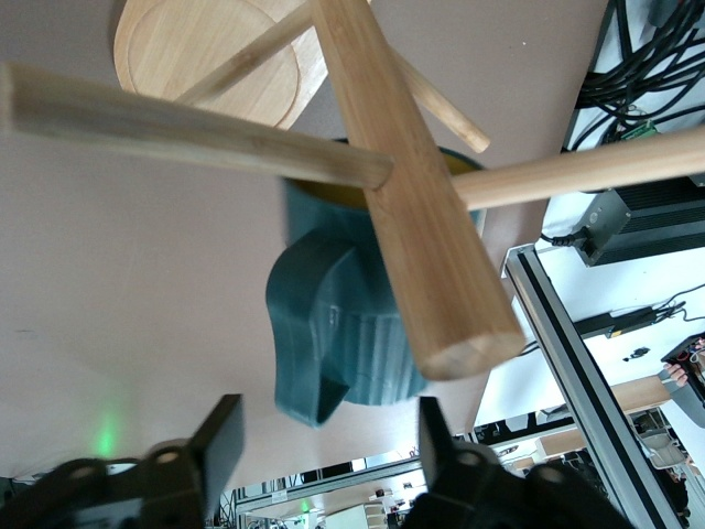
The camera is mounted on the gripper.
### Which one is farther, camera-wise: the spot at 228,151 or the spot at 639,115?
spot at 639,115

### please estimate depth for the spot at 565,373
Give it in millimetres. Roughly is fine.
521

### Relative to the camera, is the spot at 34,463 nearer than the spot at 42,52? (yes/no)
No.

